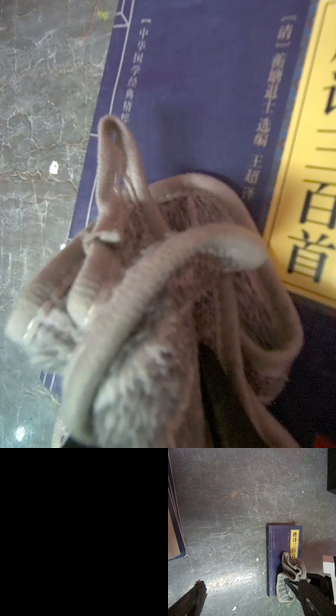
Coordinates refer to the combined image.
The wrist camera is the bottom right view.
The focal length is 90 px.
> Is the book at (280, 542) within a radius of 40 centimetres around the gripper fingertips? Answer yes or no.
Yes.
